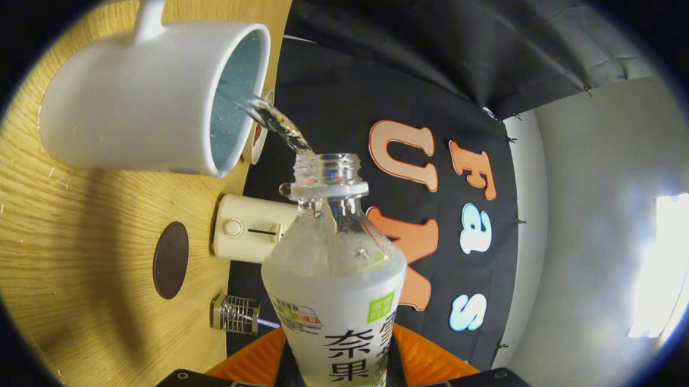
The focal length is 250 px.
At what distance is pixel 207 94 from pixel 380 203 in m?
0.730

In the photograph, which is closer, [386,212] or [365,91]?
[386,212]

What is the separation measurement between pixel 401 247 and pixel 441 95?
0.886 metres

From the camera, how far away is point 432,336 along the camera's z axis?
72.9 centimetres

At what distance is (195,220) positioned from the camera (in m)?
0.248

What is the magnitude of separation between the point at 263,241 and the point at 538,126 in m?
3.052

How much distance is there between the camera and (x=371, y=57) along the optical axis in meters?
0.908

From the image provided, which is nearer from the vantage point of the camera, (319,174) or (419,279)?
(319,174)

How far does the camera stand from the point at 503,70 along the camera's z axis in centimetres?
91.7

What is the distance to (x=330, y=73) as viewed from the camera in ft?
2.802

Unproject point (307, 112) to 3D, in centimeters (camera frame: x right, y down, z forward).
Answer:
(-12.1, -31.0, 77.7)

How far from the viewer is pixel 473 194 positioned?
3.226ft

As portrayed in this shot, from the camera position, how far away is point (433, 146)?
3.104ft

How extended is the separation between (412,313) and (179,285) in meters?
0.740

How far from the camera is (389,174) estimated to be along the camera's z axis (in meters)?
0.810

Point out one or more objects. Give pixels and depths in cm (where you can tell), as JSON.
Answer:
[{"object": "white cup", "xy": [155, 101], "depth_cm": 4.3}, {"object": "wooden table", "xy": [72, 240]}, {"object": "cream toaster-like appliance", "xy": [250, 228], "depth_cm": 35.0}, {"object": "dark round coaster", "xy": [170, 260], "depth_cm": 18.0}, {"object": "bottle", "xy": [337, 294], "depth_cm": 7.3}]

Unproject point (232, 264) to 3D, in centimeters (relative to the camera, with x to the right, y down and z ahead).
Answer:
(-28.9, 20.3, 56.7)

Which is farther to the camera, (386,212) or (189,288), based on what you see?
(386,212)
